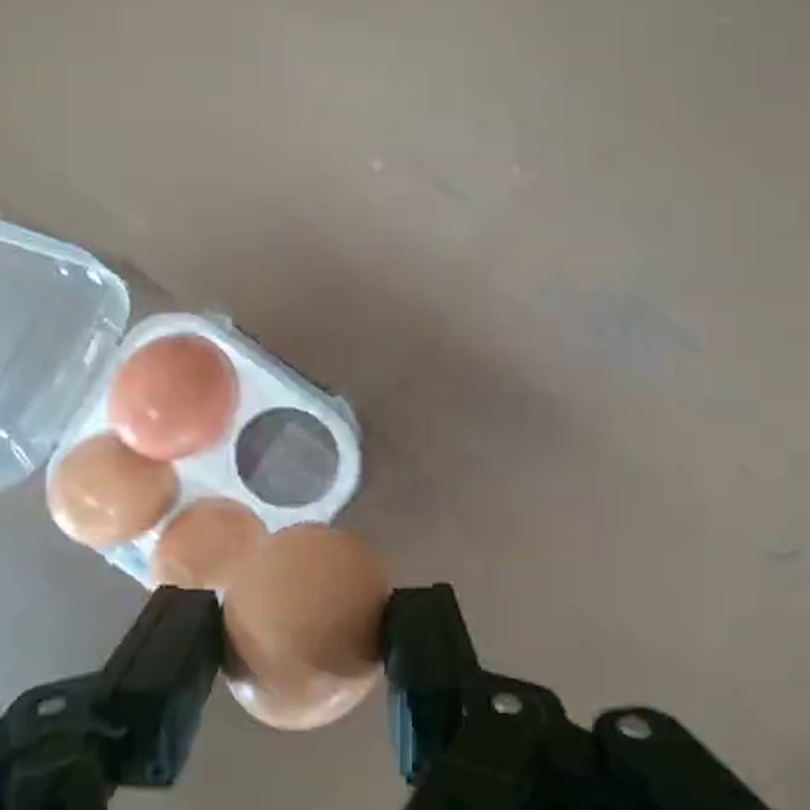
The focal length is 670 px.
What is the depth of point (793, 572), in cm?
28.4
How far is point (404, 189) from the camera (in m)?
0.257
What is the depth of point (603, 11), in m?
0.237
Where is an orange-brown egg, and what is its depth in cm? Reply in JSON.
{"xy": [109, 494], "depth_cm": 23.7}
